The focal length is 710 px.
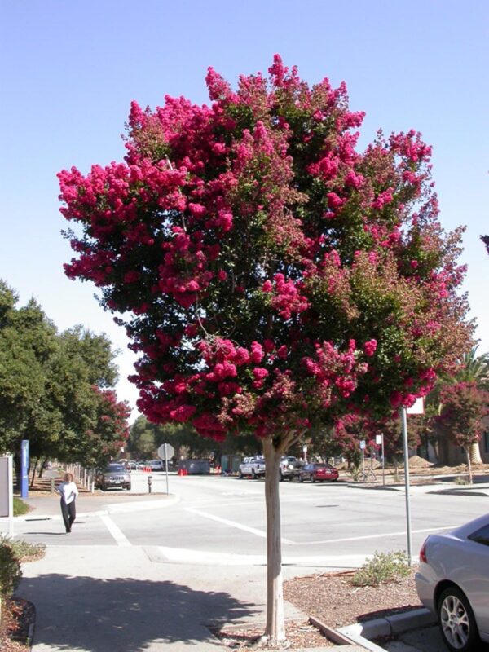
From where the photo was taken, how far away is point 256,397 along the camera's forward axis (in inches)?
240

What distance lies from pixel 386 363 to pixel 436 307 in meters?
0.97

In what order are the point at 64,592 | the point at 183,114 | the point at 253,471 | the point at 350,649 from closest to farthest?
the point at 350,649, the point at 183,114, the point at 64,592, the point at 253,471

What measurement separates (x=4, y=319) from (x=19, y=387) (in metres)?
4.50

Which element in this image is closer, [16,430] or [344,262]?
[344,262]

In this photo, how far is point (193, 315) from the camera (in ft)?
22.0

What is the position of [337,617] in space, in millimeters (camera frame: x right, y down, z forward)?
(978, 3079, 7508)

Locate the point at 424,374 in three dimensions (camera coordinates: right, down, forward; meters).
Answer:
(1.71, 0.46, 6.77)

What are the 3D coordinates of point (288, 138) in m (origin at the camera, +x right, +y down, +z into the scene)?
(0.44, -1.89, 7.16)

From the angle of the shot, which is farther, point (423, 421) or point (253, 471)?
point (253, 471)

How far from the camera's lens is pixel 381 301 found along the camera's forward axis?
6.28m

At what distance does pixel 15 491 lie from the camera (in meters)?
40.0

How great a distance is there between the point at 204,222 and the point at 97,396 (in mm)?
34030

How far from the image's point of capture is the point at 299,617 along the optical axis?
25.0 ft

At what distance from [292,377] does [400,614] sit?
3.11 meters

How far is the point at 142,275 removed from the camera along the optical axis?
6.77 metres

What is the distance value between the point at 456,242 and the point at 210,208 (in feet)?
8.71

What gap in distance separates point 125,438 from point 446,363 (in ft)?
131

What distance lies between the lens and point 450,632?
6438 mm

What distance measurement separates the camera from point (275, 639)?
263 inches

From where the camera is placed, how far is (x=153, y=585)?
990 cm

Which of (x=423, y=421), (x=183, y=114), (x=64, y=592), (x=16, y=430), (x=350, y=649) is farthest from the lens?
(x=423, y=421)

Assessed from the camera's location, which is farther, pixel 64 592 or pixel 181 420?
pixel 64 592
